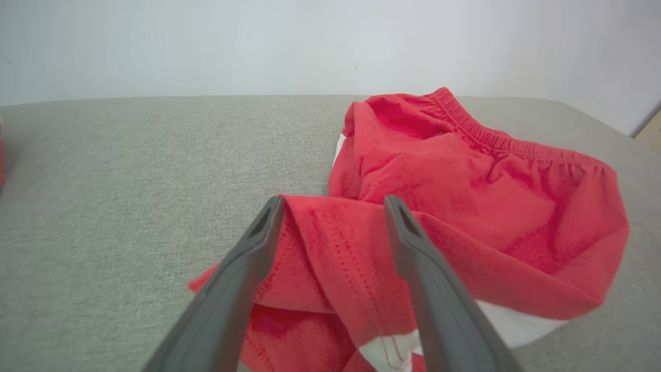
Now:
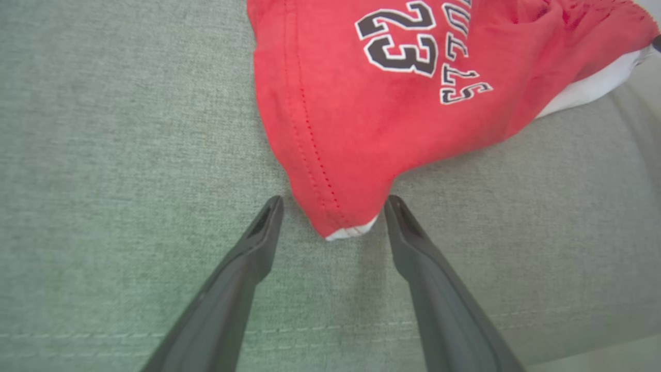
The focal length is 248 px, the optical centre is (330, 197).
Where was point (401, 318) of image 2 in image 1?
out of view
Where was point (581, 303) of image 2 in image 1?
out of view
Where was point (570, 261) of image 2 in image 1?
out of view
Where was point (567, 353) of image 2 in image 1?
out of view
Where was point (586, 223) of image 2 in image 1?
out of view
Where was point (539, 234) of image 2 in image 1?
out of view
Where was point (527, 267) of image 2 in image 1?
out of view
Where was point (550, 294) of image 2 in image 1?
out of view
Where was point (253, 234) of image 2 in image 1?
on the gripper
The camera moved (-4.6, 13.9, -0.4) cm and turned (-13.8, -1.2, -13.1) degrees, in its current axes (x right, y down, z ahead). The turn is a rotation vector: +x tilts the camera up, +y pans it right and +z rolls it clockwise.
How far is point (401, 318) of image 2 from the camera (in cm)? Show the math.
Match in image 1: out of view, so can't triangulate
Estimated depth ≈ 10.9 cm
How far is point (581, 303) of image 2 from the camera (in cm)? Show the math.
Match in image 1: out of view, so can't triangulate
Estimated depth ≈ 12.8 cm
